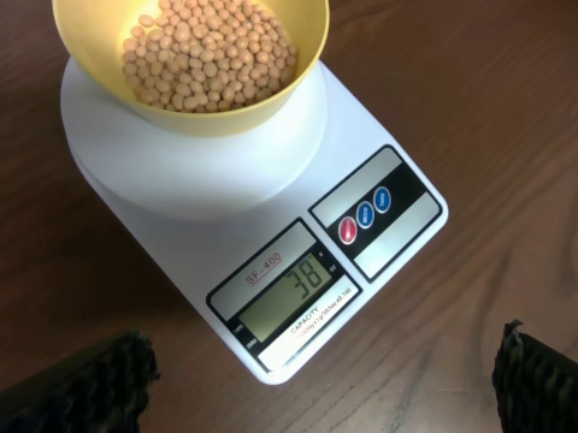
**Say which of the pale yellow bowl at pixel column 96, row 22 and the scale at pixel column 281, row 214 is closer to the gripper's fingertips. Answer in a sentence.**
Between the pale yellow bowl and the scale, my fingertips are closest to the scale.

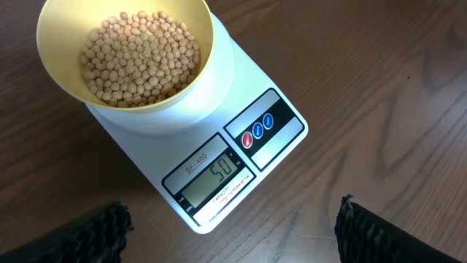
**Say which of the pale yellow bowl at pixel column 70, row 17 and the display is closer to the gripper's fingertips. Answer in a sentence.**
Between the pale yellow bowl and the display, my fingertips are closest to the display.

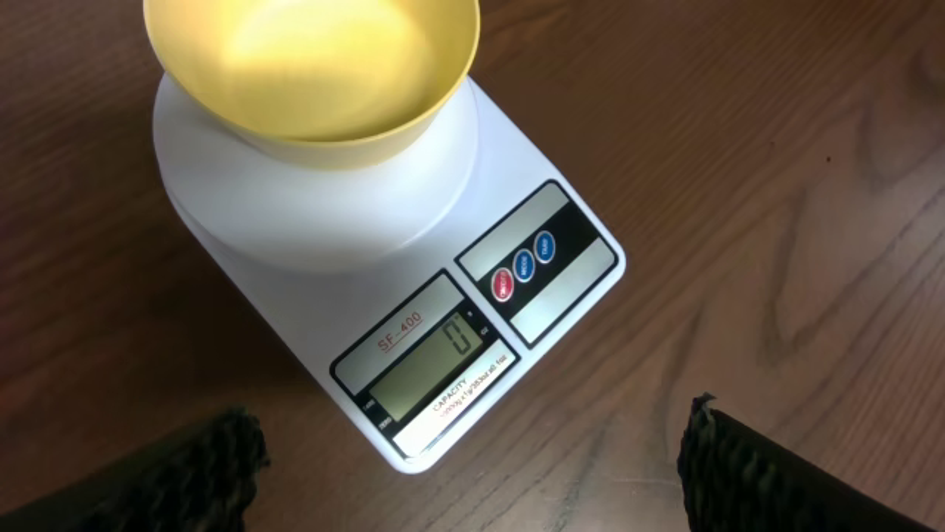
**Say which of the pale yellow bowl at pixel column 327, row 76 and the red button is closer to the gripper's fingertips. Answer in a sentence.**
Between the pale yellow bowl and the red button, my fingertips are closest to the red button.

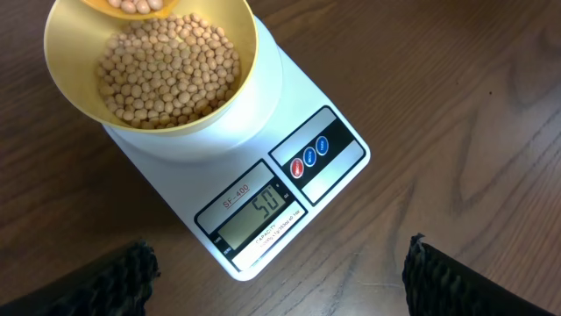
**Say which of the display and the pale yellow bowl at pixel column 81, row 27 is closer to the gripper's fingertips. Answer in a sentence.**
Between the display and the pale yellow bowl at pixel column 81, row 27, my fingertips are closest to the display.

